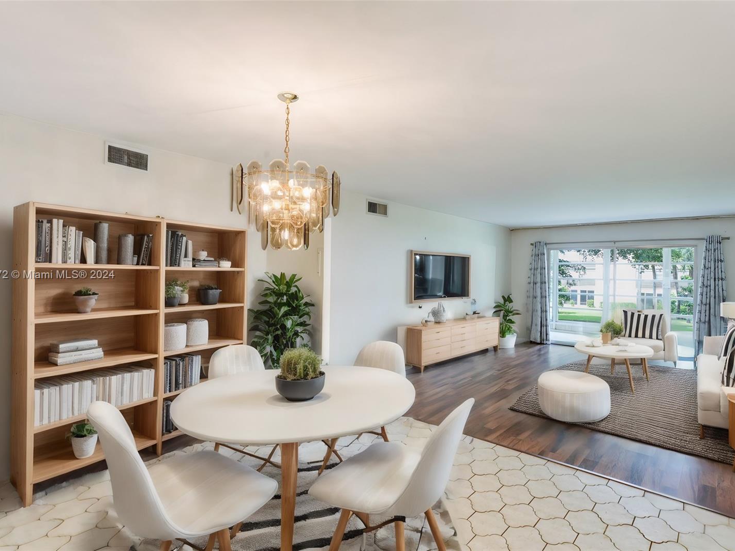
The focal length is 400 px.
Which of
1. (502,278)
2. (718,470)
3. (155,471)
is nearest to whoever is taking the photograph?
(155,471)

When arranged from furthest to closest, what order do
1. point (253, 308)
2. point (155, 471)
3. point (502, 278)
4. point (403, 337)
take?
point (502, 278) > point (403, 337) > point (253, 308) > point (155, 471)

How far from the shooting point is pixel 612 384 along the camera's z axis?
5.09 metres

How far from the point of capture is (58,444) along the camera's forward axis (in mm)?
2797

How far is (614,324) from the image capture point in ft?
18.1

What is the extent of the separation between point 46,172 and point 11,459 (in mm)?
1902

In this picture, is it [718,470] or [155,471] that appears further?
[718,470]

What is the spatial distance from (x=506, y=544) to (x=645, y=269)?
6909mm

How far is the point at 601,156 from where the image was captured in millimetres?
3379

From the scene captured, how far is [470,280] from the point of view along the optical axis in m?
7.33

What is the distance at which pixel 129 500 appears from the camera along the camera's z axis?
4.76 feet

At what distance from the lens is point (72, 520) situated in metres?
2.23

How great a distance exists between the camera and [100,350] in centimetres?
277

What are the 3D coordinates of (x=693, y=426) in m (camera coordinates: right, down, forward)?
(2.93, 1.35, 3.66)

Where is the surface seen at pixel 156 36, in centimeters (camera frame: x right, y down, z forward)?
(-89, -101, 170)

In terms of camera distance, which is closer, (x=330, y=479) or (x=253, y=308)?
(x=330, y=479)

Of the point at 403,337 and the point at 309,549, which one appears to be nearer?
the point at 309,549

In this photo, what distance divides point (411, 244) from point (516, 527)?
4.18 m

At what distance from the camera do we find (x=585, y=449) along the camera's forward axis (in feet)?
10.5

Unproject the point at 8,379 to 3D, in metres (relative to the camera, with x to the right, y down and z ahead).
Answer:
(-2.35, 0.68, 2.61)

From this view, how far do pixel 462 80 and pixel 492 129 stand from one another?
797mm

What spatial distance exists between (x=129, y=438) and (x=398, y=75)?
2041 mm

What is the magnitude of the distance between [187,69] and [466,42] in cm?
133
